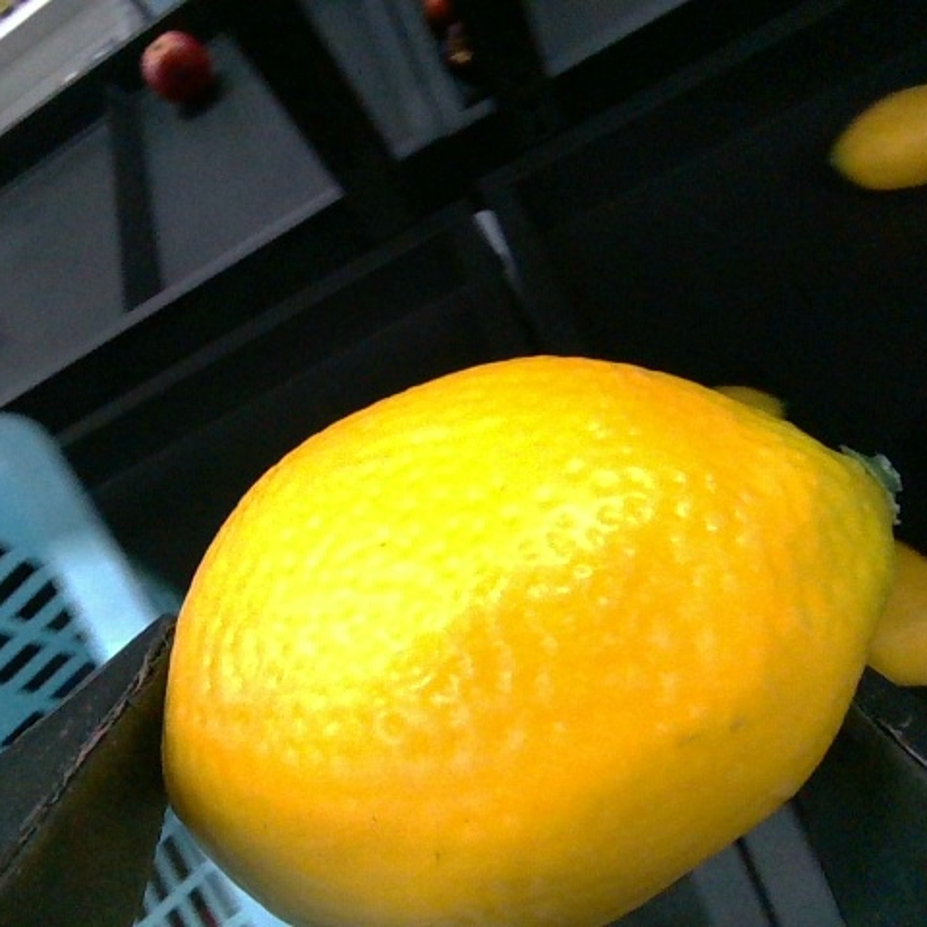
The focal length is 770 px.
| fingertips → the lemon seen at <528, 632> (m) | 0.04 |
